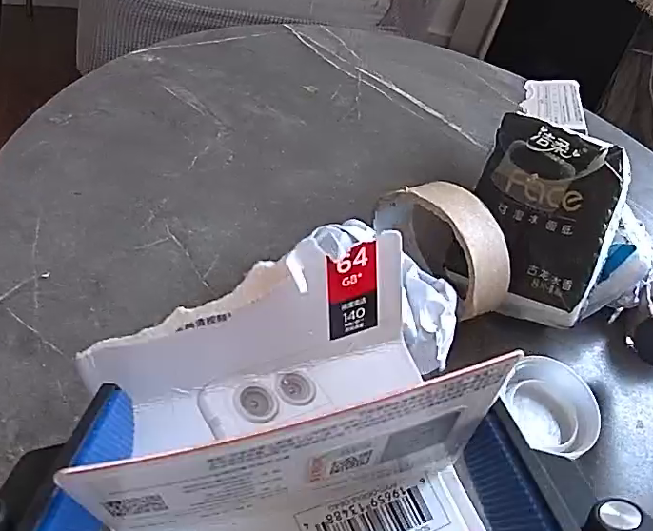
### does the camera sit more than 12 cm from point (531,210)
Yep.

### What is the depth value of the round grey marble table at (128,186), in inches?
8.7 in.

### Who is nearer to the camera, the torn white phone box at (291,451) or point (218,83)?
The torn white phone box at (291,451).

